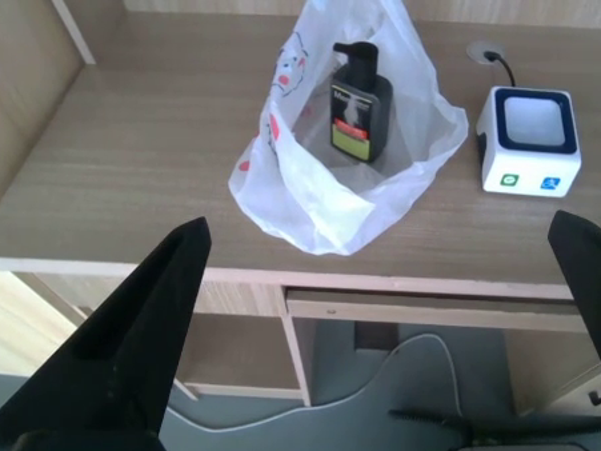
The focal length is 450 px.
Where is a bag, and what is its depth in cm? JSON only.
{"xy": [324, 200], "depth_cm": 39.1}
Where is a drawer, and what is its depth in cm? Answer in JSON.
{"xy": [235, 299], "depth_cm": 53.1}
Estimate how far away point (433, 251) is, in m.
0.454
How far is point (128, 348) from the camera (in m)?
0.081
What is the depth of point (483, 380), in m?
1.065
